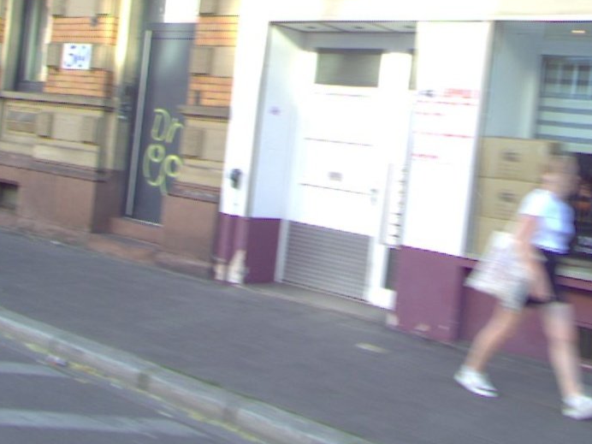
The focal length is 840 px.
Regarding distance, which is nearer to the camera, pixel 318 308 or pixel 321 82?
pixel 318 308

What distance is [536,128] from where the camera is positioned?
7.39 metres

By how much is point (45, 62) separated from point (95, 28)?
896 millimetres

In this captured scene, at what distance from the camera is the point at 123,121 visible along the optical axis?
10.0 metres

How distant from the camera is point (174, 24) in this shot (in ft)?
31.6

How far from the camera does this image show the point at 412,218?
7.21 metres

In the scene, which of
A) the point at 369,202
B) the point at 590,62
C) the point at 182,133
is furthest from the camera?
the point at 182,133

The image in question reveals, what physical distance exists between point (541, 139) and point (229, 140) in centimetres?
309

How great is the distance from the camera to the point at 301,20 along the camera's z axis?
26.2ft

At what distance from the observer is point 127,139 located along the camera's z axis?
398 inches

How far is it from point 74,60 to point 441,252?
5.55 meters

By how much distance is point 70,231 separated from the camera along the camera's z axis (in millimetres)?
10164

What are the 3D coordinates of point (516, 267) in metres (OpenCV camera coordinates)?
(1.39, 0.27, 5.26)

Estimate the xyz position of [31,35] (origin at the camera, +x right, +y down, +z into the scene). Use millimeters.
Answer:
(-3588, -2453, 11622)

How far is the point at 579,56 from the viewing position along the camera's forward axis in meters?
7.03

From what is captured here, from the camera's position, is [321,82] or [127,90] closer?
[321,82]

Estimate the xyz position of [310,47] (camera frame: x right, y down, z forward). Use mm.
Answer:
(153, -1739, 8654)

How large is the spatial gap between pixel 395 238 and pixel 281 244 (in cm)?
137

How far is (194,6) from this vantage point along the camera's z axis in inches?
418

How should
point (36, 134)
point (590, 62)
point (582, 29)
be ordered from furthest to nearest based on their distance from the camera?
point (36, 134) > point (590, 62) > point (582, 29)

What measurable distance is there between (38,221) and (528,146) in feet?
21.2

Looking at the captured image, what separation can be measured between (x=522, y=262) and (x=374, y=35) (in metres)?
3.54

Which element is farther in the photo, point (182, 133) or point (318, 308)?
point (182, 133)
